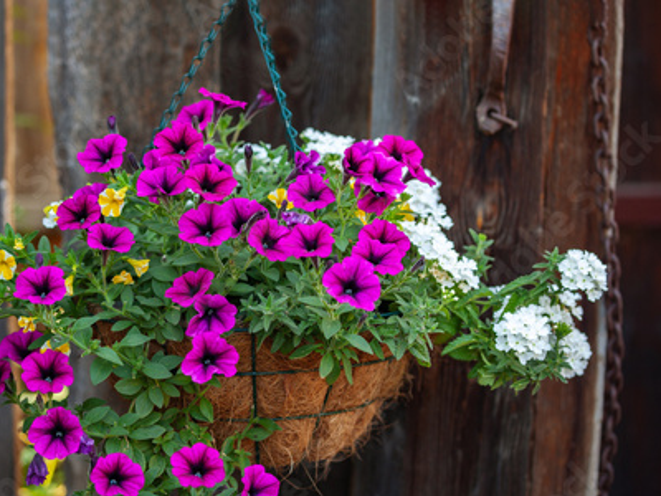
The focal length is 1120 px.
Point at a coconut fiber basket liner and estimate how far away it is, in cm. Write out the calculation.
Position in the image: (296, 402)
Edge pixels: (101, 339), (379, 412)
Size in pixels = sqrt((379 - 101)^2 + (412 - 339)^2) = 287 px
Real size ≈ 30.3 cm
Depth = focal length * real size / size in pixels = 1120 * 30.3 / 287 = 118.2 cm
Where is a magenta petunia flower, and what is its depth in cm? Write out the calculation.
Position in the image: (352, 283)
Edge pixels: (328, 270), (379, 298)
Size in pixels = sqrt((379 - 328)^2 + (298 - 270)^2) = 58 px
Real size ≈ 5.6 cm
Depth = focal length * real size / size in pixels = 1120 * 5.6 / 58 = 108.1 cm
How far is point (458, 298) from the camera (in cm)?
122.1
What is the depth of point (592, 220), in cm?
146.3
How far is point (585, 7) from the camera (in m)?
1.43
